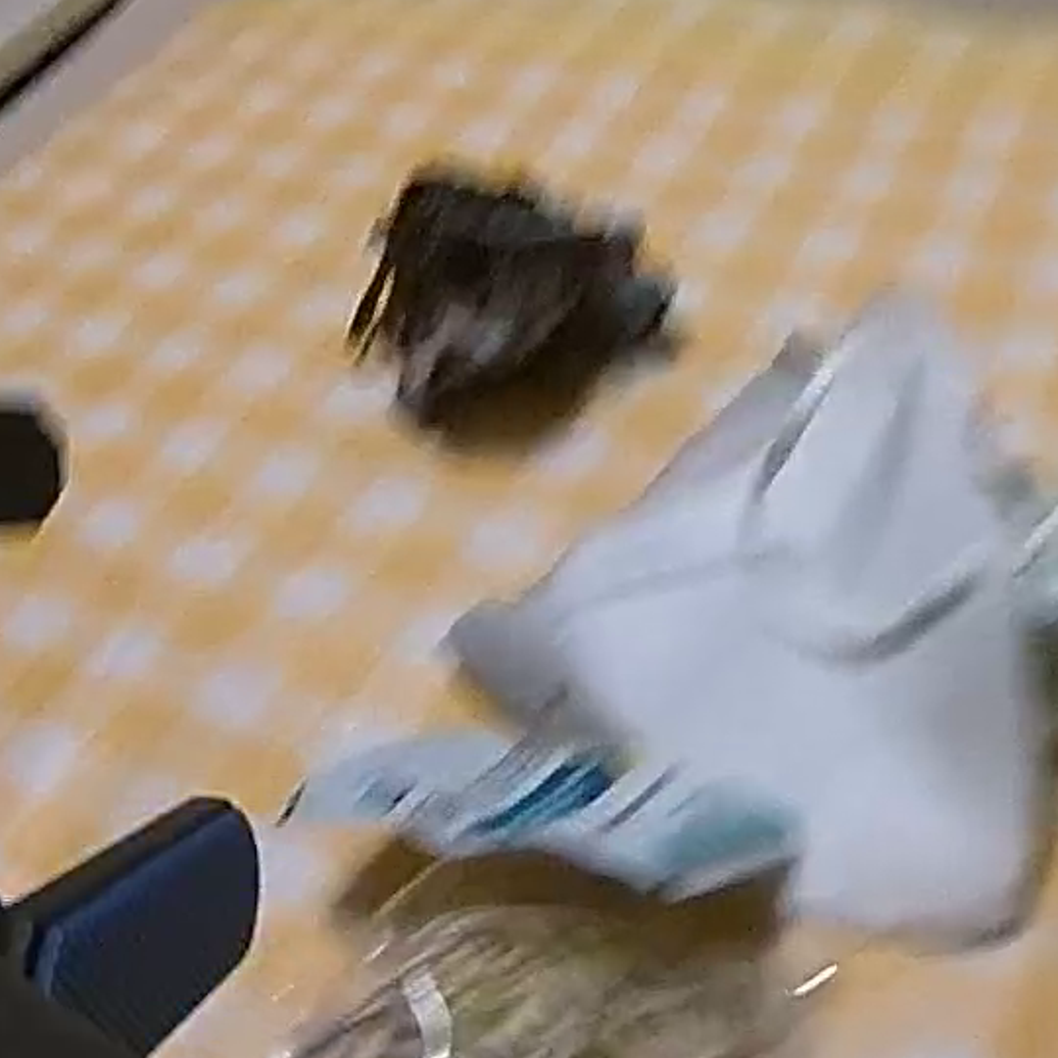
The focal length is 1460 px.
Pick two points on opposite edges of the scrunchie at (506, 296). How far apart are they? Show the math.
Real size ≈ 9.9 cm
Edge pixels: (347, 336), (629, 223)
Size in pixels = √((629 − 347)² + (336 − 223)²) = 304 px
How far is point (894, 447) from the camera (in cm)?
34.0
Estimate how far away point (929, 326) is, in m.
0.35
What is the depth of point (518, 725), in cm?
34.7
